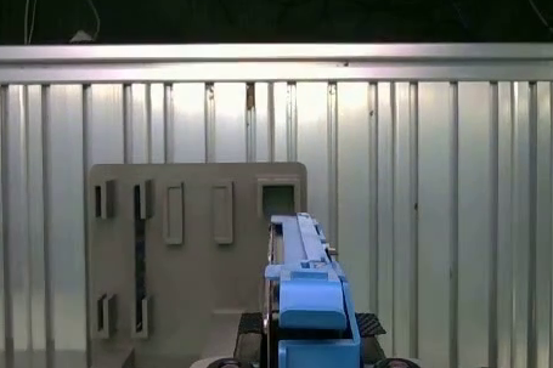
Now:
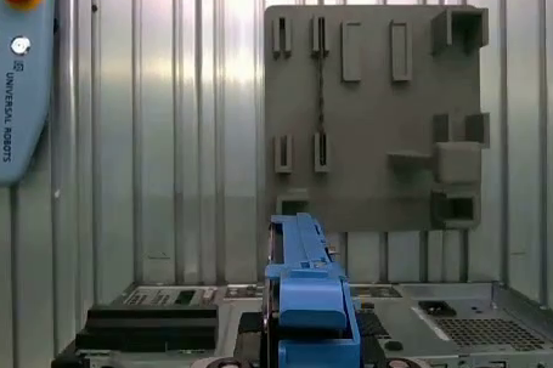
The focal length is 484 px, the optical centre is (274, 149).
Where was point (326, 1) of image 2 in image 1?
[153, 159]
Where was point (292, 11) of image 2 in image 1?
[116, 170]
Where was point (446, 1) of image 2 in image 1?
[275, 157]
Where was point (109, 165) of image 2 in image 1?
out of view
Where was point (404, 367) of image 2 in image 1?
on the gripper
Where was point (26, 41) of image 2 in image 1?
out of view
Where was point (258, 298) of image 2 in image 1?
out of view
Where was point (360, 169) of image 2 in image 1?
[185, 326]
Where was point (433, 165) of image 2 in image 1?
out of view
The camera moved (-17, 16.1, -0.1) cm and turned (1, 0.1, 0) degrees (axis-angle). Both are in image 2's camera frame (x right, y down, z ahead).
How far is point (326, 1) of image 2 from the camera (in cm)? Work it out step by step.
Same point in image 1: (153, 159)
Lens distortion: small
With the camera's turn undone = (153, 159) rotated by (-1, -0.1, 0) degrees = (152, 167)
Disparity in x = 152 - 326 = -174 px
Pixels from centre = 152 - 274 = -122 px
Depth = (focal length × move right - pixels from centre × move ahead) / disparity = (484 × (-17) - (-122) × (-0.1)) / (-174) = (-8228 - 12.2) / (-174) = -8240.2 / (-174) = 47.4 cm
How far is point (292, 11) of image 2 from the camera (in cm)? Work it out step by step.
Same point in image 1: (116, 170)
Lens distortion: small
With the camera's turn undone = (116, 170) rotated by (-1, -0.1, 0) degrees = (115, 178)
Disparity in x = 115 - 292 = -177 px
Pixels from centre = 115 - 274 = -159 px
Depth = (focal length × move right - pixels from centre × move ahead) / disparity = (484 × (-17) - (-159) × (-0.1)) / (-177) = (-8228 - 15.9) / (-177) = -8243.9 / (-177) = 46.6 cm
